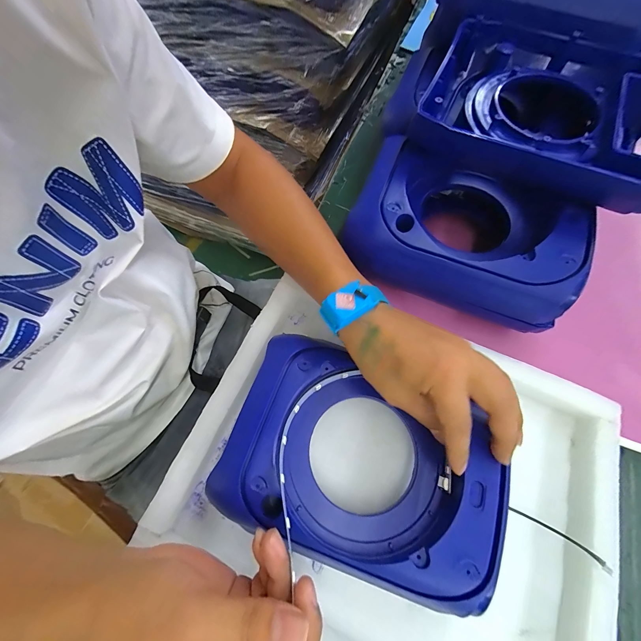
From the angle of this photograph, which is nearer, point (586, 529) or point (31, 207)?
point (31, 207)

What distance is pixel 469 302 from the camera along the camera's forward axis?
298mm

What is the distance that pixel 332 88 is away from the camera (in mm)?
692

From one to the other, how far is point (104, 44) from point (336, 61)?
603 millimetres

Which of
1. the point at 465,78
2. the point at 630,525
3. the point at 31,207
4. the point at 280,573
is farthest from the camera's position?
the point at 465,78

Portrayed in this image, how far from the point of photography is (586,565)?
9.21 inches

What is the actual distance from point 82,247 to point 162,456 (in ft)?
0.93

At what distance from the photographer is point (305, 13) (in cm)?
57.0

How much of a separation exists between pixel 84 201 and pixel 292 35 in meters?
0.62

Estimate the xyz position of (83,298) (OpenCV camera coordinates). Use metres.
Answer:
(-0.225, -0.021, 0.278)

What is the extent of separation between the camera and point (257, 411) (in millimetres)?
255

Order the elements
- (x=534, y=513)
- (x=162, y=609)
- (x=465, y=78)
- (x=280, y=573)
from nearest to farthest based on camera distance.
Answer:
(x=162, y=609), (x=280, y=573), (x=534, y=513), (x=465, y=78)

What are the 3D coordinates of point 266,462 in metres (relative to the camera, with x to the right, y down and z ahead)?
(-0.042, 0.110, 0.228)

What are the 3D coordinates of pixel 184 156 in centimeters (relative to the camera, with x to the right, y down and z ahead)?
(-12.3, -14.9, 26.7)

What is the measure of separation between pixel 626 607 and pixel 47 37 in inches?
24.21

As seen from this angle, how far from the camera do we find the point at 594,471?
0.26m

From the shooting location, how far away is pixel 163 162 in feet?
0.86

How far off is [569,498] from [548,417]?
0.227ft

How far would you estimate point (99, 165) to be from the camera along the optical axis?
0.723 ft

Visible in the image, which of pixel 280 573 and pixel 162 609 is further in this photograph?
pixel 280 573

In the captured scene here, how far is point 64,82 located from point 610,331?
543 millimetres

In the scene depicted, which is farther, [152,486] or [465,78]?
[152,486]

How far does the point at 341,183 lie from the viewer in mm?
439
